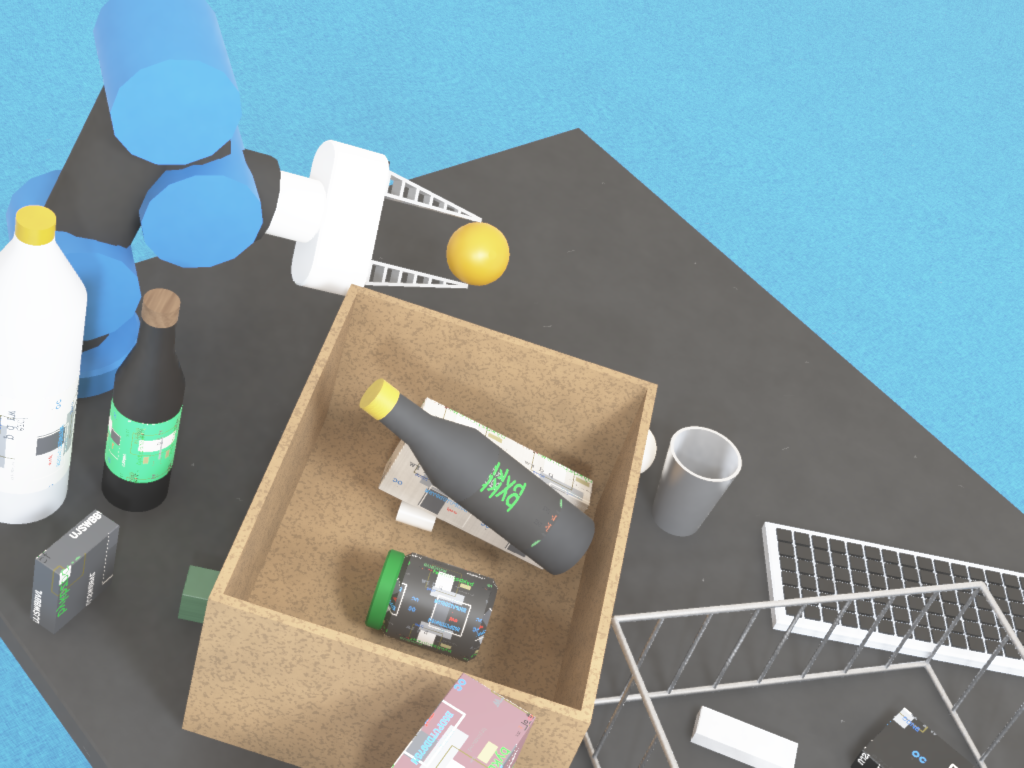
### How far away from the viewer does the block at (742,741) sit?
about 4.7 feet

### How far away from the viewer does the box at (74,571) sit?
about 4.4 feet

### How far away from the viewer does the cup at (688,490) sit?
about 5.2 feet

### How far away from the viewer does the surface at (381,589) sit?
about 4.6 feet

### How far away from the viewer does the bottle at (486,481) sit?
about 4.5 feet

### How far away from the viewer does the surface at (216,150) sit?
about 4.6 feet

